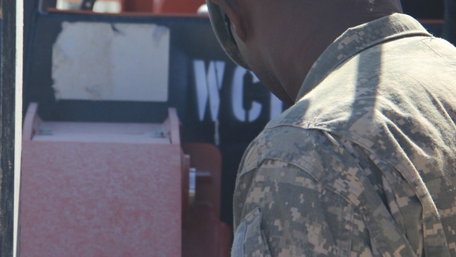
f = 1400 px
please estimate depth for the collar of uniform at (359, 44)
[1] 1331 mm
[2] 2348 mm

[1]

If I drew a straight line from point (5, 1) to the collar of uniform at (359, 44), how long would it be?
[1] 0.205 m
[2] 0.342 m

[2]

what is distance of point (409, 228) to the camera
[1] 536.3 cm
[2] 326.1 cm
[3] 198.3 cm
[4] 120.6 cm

[4]

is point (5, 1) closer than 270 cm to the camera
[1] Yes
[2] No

[1]

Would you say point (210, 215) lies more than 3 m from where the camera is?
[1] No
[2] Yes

[1]

